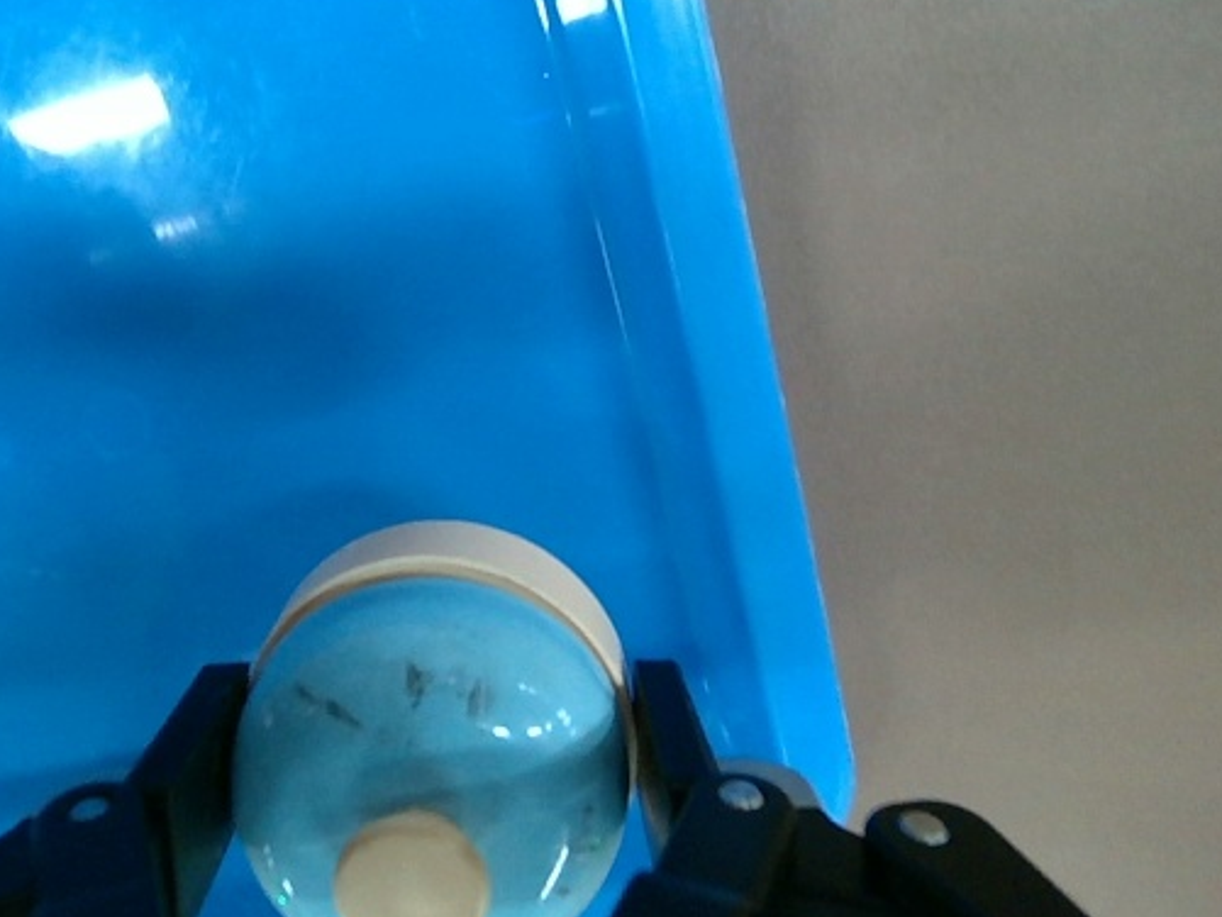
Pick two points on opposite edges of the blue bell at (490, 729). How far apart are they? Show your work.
Physical size ≈ 5.6 cm
Endpoints: (240, 729), (632, 729)
Size in pixels = 632 − 240 = 392 px
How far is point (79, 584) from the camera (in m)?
0.223
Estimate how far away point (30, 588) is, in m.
0.224
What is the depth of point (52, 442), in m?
0.213
